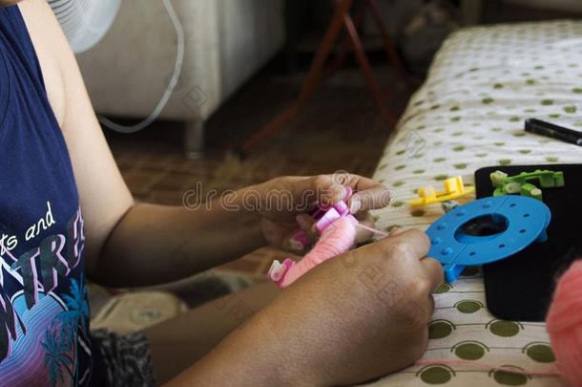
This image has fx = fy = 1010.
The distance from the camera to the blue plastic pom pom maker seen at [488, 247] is 76.1 cm.
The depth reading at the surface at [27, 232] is 82.1 cm.
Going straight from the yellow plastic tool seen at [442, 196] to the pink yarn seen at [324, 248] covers 15.1 cm.
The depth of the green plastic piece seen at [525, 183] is 84.6 cm.
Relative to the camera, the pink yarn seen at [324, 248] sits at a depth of 77.4 cm.
